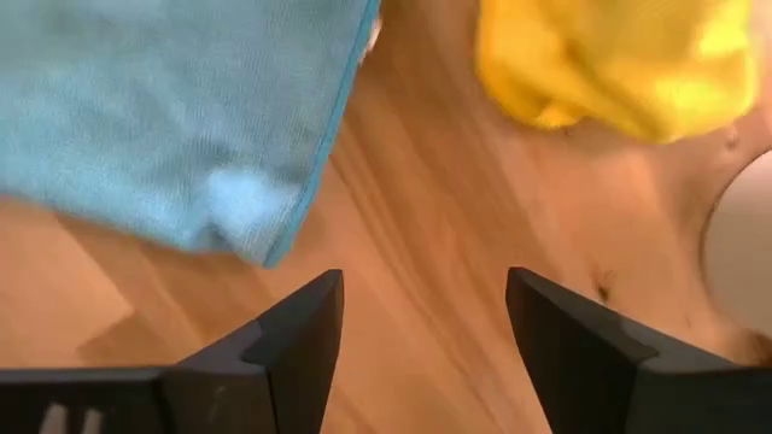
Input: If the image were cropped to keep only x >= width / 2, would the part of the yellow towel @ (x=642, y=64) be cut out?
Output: No
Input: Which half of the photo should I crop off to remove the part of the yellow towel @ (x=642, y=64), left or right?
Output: Right
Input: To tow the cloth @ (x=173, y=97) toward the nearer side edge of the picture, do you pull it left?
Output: Yes
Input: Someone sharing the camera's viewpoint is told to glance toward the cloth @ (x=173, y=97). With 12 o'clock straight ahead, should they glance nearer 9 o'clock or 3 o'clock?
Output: 9 o'clock
